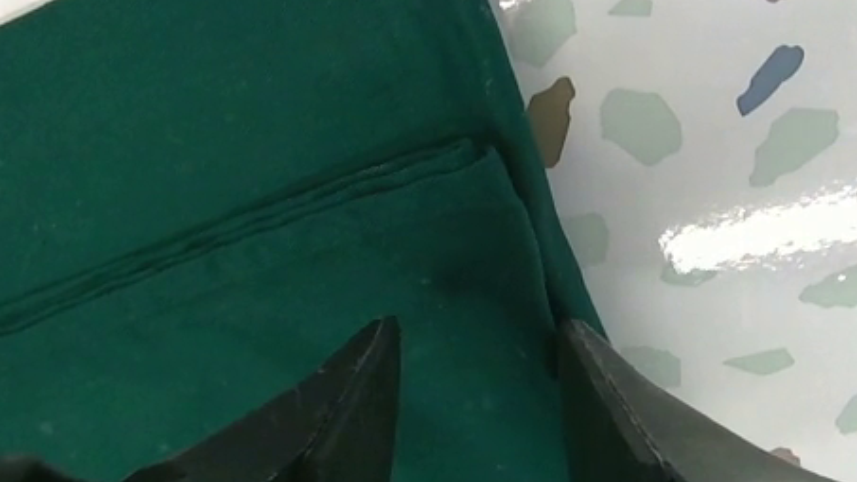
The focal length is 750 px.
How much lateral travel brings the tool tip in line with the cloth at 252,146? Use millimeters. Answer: Looks like 49 mm to the left.
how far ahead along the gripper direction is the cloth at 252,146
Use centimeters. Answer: Estimated 4 cm.
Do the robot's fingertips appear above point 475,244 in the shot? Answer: No.
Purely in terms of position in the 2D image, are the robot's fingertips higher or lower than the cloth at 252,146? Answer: In the 2D image, the robot's fingertips appear lower than the cloth at 252,146.
